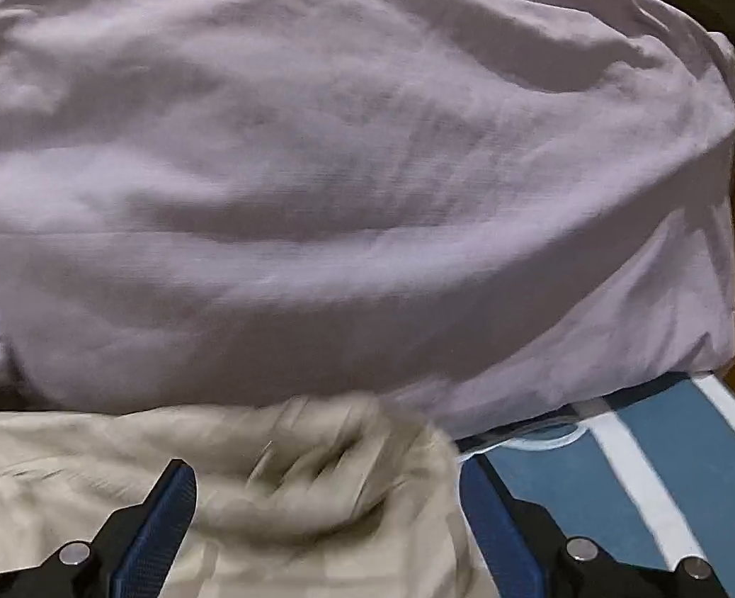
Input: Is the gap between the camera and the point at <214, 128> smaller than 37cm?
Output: yes
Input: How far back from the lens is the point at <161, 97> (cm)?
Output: about 16.8cm
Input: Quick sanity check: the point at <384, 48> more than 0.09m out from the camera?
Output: yes
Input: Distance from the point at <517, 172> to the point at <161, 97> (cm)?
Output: about 17.9cm
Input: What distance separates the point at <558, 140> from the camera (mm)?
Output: about 226mm
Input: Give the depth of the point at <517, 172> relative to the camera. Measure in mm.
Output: about 217mm
